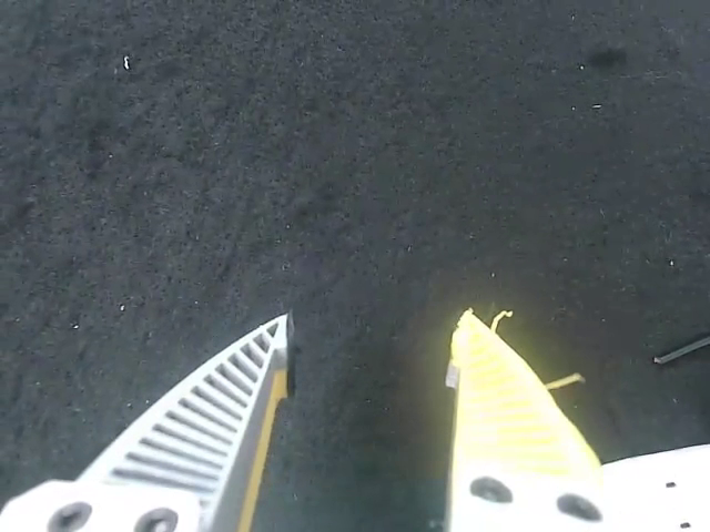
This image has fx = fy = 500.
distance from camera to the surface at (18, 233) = 20.2 cm
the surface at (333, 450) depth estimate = 17.8 cm
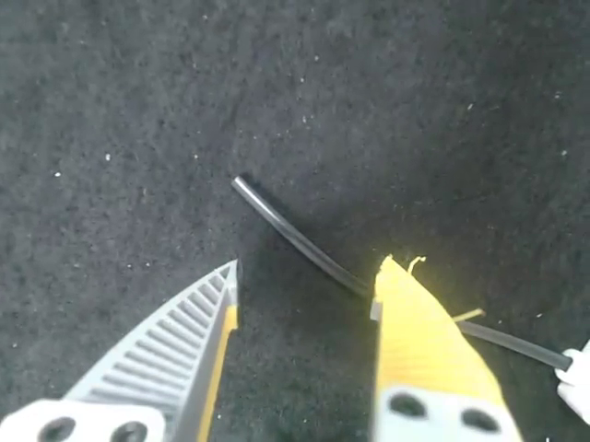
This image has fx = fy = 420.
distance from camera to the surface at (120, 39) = 12.5 cm
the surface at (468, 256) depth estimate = 14.2 cm
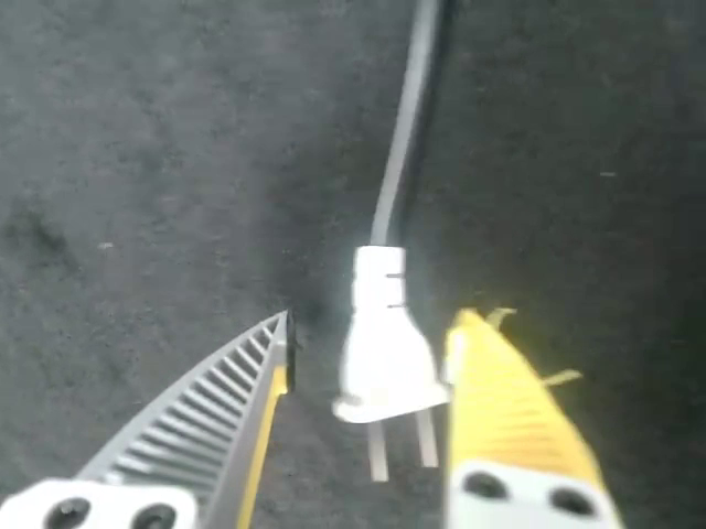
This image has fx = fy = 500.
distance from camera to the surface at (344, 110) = 12.4 cm
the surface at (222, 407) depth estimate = 9.4 cm
